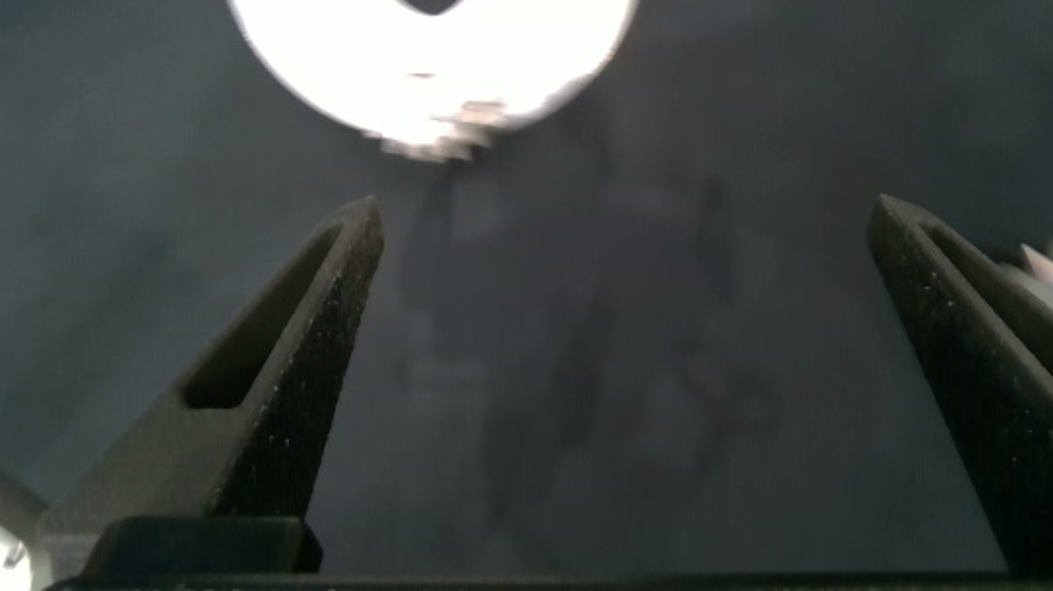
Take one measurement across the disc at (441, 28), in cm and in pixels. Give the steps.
Physical size ≈ 14.0 cm
Opposite edges: (239, 28), (627, 28)
Apparent size = 627 − 239 = 388 px
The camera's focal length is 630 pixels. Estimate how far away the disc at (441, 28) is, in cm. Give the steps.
Distance = focal length × physical size / apparent size = 630 × 14.0 / 388 = 22.7 cm
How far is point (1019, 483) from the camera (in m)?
0.081
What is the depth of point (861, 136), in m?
0.236
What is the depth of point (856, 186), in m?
0.240
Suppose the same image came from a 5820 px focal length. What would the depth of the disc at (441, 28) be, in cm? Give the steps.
Distance = focal length × physical size / apparent size = 5820 × 14.0 / 388 = 210.0 cm
